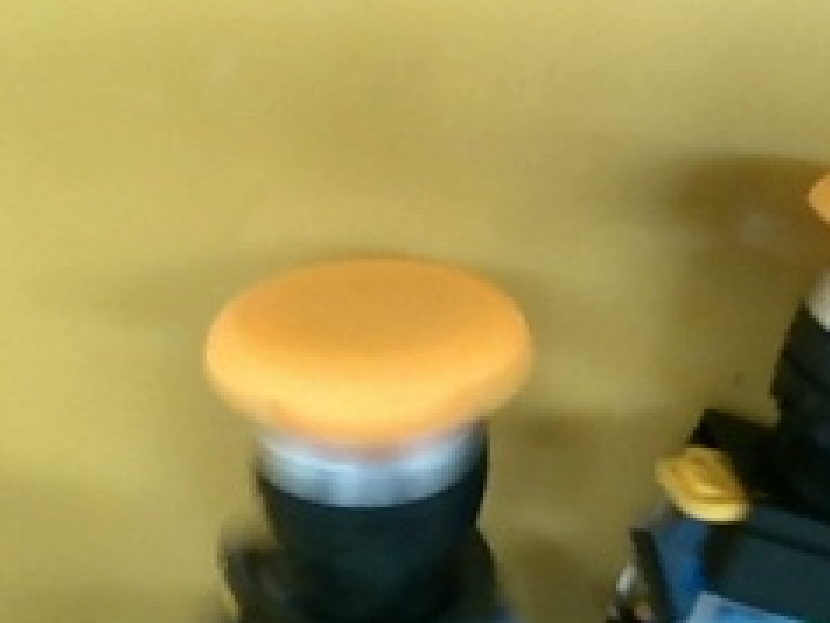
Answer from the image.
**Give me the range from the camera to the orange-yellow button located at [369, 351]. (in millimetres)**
Approx. 170 mm

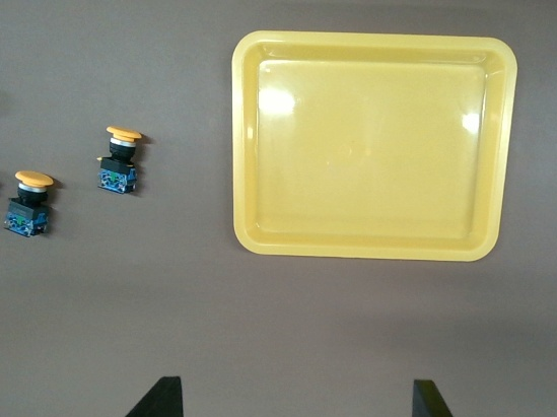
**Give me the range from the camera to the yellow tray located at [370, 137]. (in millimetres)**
Approx. 498 mm

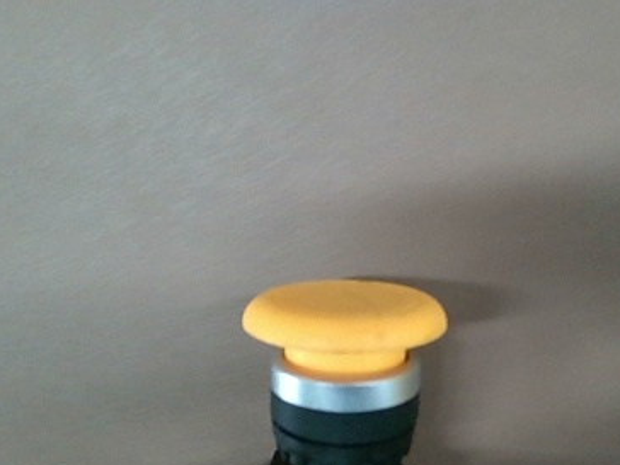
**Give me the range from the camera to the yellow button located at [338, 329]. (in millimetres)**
Approx. 123 mm

